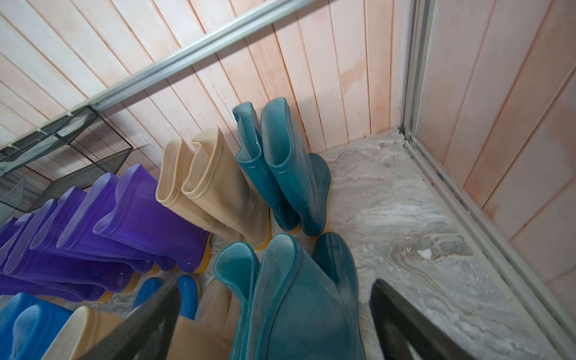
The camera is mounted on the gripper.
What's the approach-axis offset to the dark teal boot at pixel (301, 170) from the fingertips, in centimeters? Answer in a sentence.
For the fingertips to be even with the dark teal boot at pixel (301, 170), the arm must advance 22.2cm.

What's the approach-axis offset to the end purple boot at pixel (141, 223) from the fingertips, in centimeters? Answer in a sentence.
For the fingertips to be even with the end purple boot at pixel (141, 223), the arm must advance 24.0cm.

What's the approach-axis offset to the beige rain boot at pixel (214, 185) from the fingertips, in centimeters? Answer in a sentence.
For the fingertips to be even with the beige rain boot at pixel (214, 185), the arm must advance 23.6cm.

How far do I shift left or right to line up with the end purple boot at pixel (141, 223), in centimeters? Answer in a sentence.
Measured sideways from the fingers, the position of the end purple boot at pixel (141, 223) is 25.8cm to the left.

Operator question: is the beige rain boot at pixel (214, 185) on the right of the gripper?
No

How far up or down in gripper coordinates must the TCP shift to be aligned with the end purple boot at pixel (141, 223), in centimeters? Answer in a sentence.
The up/down move of the end effector in its own frame that lines it up with the end purple boot at pixel (141, 223) is 15.4cm down.

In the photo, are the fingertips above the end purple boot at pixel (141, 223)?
No.

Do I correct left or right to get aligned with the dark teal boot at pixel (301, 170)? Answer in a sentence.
To reach the dark teal boot at pixel (301, 170), the hand has to go right.

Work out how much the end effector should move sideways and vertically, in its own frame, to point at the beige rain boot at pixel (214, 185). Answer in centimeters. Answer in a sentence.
To line the gripper up with the beige rain boot at pixel (214, 185) in its own frame, it should move 10.7cm to the left and 7.6cm down.

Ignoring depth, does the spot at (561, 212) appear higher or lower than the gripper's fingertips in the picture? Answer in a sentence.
The spot at (561, 212) is higher in the picture.

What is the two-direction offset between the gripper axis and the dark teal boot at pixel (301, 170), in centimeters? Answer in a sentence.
To center the dark teal boot at pixel (301, 170) on the tool axis, the gripper moves 3.6cm to the right and 4.2cm down.

